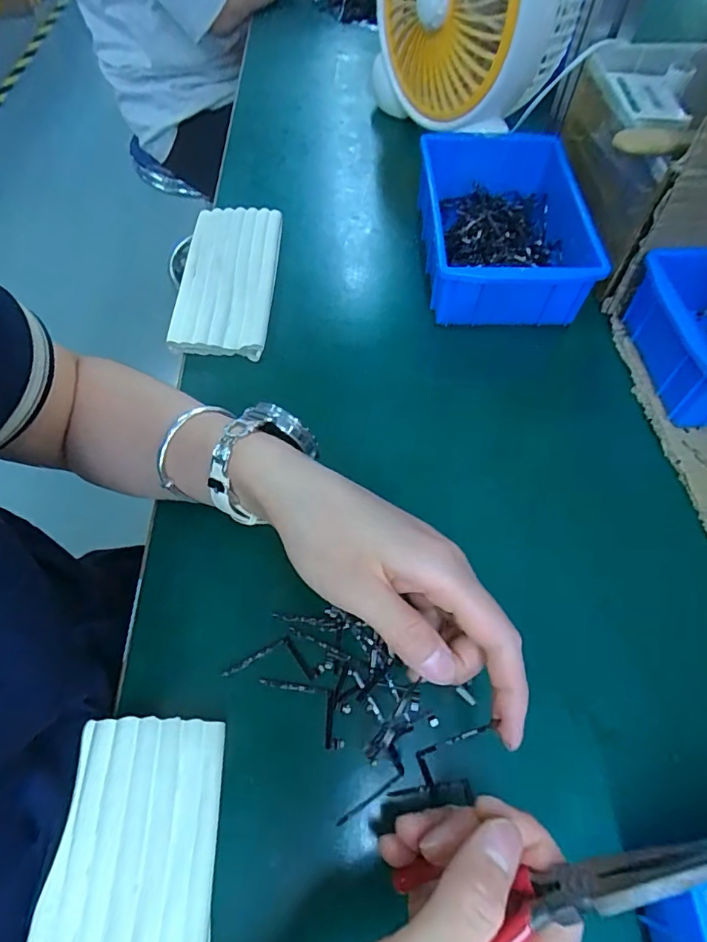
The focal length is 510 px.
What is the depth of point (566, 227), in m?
0.429
